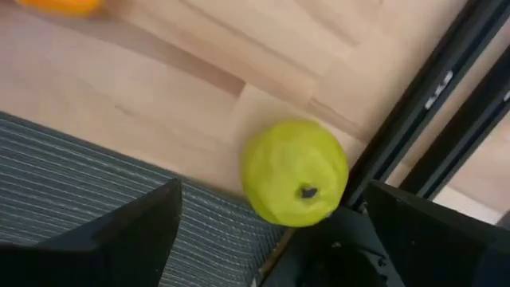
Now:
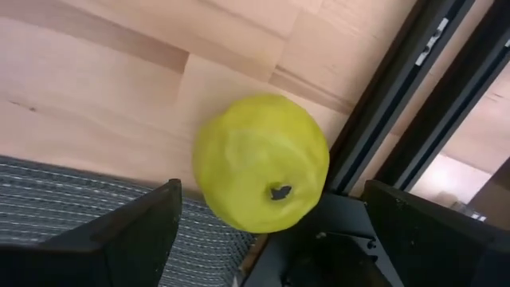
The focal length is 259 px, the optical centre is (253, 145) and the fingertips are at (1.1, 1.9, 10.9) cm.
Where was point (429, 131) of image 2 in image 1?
[437, 163]
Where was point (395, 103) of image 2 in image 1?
[407, 136]
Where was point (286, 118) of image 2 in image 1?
[318, 137]
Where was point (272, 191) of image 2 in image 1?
[303, 191]
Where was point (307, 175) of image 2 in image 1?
[330, 183]
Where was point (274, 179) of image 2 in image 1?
[305, 181]
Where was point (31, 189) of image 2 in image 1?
[111, 174]
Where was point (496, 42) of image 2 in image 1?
[495, 96]
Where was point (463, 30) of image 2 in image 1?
[467, 84]
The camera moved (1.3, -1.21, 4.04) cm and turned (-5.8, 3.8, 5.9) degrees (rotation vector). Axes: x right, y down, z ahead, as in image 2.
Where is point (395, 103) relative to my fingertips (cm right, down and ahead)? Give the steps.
Match in image 1: (407, 136)
Lens distortion: small, but there's too little parallax to triangulate reliably
Depth by eye ≈ 17.3 cm
Right of the camera = (x − centre x) × depth ÷ focal length = (395 − 253) × 17.3 ÷ 259 = 9.5 cm
Down from the camera = (y − centre y) × depth ÷ focal length = (103 − 145) × 17.3 ÷ 259 = -2.8 cm
From the fingertips = (right, down, depth) − fingertips = (9.5, -2.8, 17.3) − (1.1, 1.9, 10.9) = (8.4, -4.7, 6.4) cm
Between the fingers? no
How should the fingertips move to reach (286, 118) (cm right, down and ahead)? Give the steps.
Match in image 1: (318, 137)
Lens distortion: small
Without the rotation = (318, 137) rotated by (5.8, -3.8, -5.9) degrees = (298, 105)
Shift in y = 105 − 118 = -13 px
Pixels from centre = 105 − 145 = -40 px
Depth = (focal length × move down − pixels from centre × move ahead) ÷ shift = (259 × (-1.21) − (-40) × 4.04) ÷ (-13) = (-313.39 − (-161.6)) ÷ (-13) = -151.79 ÷ (-13) = 11.7 cm
Right of the camera = (x − centre x) × depth ÷ focal length = (286 − 253) × 11.7 ÷ 259 = 1.5 cm
Down from the camera = (y − centre y) × depth ÷ focal length = (118 − 145) × 11.7 ÷ 259 = -1.2 cm
From the fingertips = (right, down, depth) − fingertips = (1.5, -1.2, 11.7) − (1.1, 1.9, 10.9) = (0.4, -3.1, 0.8) cm
Between the fingers? no
